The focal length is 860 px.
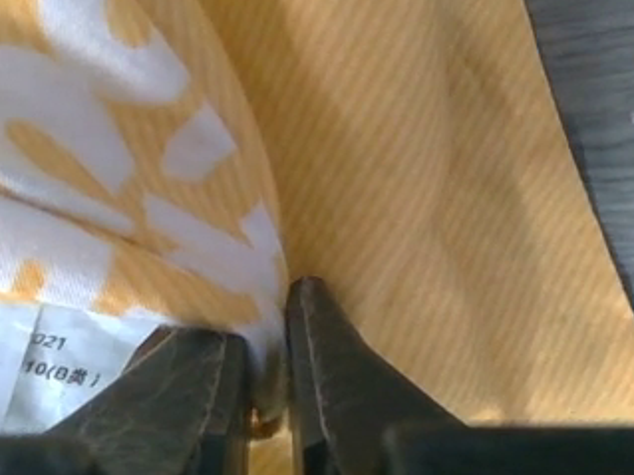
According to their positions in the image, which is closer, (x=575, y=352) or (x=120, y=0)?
(x=120, y=0)

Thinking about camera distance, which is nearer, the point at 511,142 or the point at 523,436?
the point at 523,436

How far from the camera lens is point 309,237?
152mm

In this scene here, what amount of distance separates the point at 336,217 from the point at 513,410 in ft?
0.206

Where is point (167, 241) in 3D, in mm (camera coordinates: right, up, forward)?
(-23, -1, 135)

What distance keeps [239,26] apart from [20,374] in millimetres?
78

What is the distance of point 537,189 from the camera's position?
17.1 cm

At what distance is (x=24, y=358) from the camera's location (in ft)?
0.539

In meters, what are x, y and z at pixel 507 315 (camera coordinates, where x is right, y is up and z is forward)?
(0.039, -0.016, 0.178)

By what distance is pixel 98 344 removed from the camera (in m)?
0.163

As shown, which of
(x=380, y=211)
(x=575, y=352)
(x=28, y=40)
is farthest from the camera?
(x=575, y=352)

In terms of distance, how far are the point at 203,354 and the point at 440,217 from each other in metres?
0.077

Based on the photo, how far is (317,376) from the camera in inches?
3.85

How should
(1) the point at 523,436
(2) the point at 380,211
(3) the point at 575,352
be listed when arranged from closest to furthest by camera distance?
(1) the point at 523,436 < (2) the point at 380,211 < (3) the point at 575,352

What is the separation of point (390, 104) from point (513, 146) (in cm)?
3.4

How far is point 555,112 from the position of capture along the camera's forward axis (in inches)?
6.52

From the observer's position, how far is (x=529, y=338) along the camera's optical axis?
180mm

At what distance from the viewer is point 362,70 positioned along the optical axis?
146 millimetres

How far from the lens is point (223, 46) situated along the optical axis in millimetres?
149

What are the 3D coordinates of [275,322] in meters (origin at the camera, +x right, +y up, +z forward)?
(-0.007, -0.013, 0.135)

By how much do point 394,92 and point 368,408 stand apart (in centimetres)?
7.3

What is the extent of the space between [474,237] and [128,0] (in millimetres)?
83

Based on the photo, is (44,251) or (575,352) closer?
(44,251)
